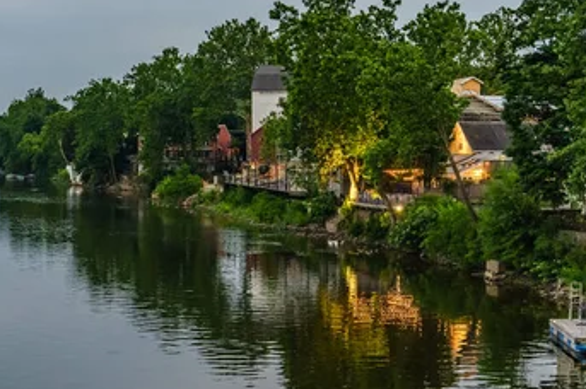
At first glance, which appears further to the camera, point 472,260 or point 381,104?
point 381,104

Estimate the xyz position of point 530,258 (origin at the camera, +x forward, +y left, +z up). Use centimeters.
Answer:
(5294, -1269, -343)

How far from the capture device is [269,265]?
6118 centimetres

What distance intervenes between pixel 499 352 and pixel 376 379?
6725 millimetres

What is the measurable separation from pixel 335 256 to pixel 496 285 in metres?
15.9

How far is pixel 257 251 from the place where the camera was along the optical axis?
68.5m

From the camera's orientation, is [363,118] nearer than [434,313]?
No

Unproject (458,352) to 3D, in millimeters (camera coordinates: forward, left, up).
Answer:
(36184, -6068, -5788)

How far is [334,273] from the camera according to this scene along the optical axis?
5773 cm

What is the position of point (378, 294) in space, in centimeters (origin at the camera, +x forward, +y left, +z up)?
(4987, -430, -504)

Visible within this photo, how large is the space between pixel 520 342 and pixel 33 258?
35.9 meters

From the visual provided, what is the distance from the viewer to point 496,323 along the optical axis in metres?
41.9

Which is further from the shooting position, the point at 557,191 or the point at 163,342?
the point at 557,191

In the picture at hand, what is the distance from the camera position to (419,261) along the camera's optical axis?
2479 inches

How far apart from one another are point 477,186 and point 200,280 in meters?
24.4

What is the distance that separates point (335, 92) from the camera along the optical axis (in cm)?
7525

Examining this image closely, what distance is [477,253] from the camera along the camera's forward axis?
188ft

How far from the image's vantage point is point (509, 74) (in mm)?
51225

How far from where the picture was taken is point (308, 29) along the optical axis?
79.7m

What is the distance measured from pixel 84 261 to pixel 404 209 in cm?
2268

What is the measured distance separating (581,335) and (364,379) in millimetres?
8262

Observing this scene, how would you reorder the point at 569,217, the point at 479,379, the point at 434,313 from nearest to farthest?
the point at 479,379
the point at 434,313
the point at 569,217

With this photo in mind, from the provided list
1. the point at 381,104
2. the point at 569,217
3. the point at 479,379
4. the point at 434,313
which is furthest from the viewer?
the point at 381,104
